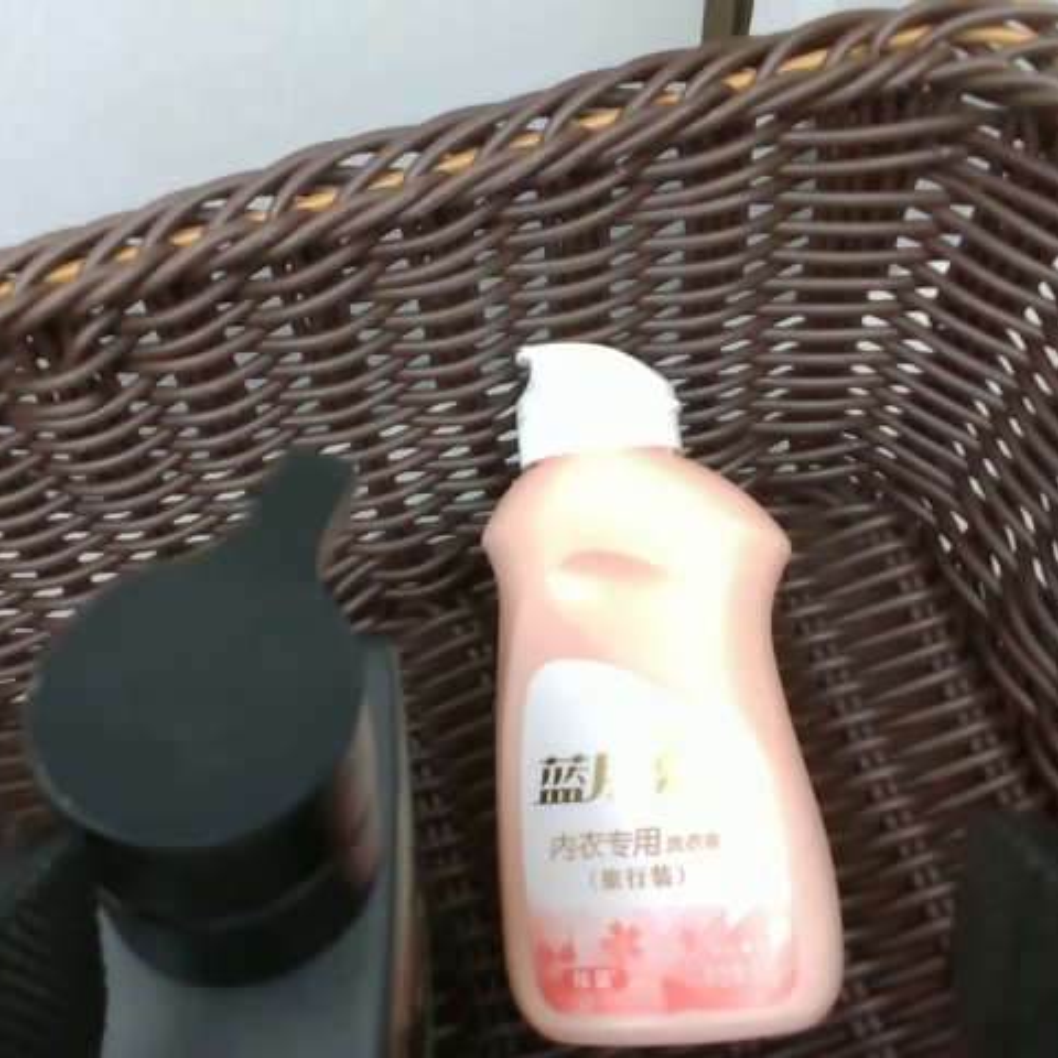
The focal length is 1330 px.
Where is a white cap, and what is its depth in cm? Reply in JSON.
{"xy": [594, 397], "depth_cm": 23.2}
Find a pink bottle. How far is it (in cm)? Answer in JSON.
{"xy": [673, 913], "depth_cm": 21.2}
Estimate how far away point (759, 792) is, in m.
0.219
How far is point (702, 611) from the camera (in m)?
0.221
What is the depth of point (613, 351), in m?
0.240
